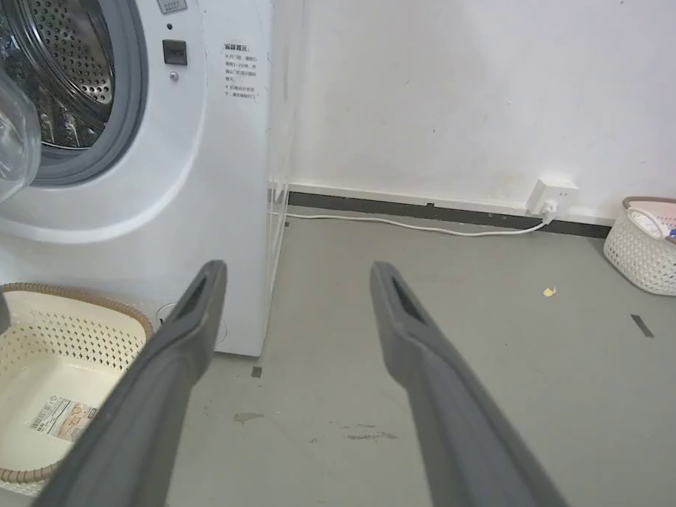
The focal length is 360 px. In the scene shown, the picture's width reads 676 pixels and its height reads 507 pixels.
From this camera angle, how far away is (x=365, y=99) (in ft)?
2.830

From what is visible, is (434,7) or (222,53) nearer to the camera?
(222,53)

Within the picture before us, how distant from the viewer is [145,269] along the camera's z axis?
0.471 meters

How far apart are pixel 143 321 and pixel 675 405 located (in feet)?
3.049

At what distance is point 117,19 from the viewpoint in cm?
30.3

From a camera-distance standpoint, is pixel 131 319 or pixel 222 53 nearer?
pixel 222 53

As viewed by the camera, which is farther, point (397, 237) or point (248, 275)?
point (397, 237)

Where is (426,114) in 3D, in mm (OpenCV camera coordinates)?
(208, -330, 890)

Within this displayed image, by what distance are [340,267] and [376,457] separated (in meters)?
0.420

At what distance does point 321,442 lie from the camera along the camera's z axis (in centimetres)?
54.1

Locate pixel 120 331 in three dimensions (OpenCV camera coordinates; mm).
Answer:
(-325, 118, 502)

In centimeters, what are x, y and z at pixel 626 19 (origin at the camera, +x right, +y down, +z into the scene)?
(59.7, -48.4, 78.8)

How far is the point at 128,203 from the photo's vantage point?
0.424m

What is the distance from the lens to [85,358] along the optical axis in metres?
0.541

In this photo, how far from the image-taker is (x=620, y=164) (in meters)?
0.994

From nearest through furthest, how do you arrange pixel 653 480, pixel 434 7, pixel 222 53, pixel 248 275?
1. pixel 222 53
2. pixel 248 275
3. pixel 653 480
4. pixel 434 7

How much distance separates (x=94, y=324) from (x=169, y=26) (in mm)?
435

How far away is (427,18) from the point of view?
2.525 ft

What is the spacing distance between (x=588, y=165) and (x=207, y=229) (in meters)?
0.996

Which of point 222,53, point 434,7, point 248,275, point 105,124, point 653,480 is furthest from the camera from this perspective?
point 434,7

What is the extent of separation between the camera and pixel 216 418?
53.6 centimetres

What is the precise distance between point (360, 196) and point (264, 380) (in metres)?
0.584

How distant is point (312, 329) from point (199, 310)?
632 mm
